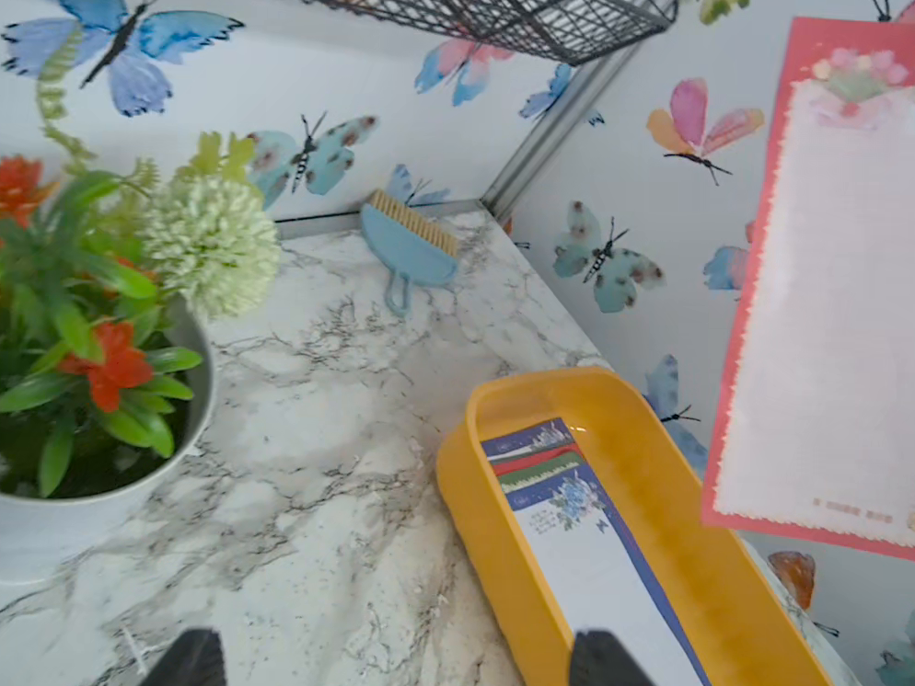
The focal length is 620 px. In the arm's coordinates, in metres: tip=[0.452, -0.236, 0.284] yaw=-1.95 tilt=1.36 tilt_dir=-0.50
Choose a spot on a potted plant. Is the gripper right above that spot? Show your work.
Potted plant: at (37, 351)
Spot straight below the gripper: below the picture
Gap right in the picture: about -0.083 m
Gap up in the picture: about 0.119 m
Picture right, in the arm's axes = (cos(yaw), sin(yaw)) = (cos(-1.95), sin(-1.95)) = (-0.370, -0.929)
Picture up, in the arm's axes = (-sin(yaw), cos(yaw)) = (0.929, -0.370)
Move = gap right * picture right + gap up * picture up = -0.083 * (-0.370, -0.929) + 0.119 * (0.929, -0.370) = (0.141, 0.033) m
Goal = tip + move = (0.452, -0.236) + (0.141, 0.033) = (0.593, -0.203) m
Distance to move = sqrt(0.141^2 + 0.033^2) = 0.145 m
Lined up (within 0.02 m)? 0.145 >= 0.02, so no
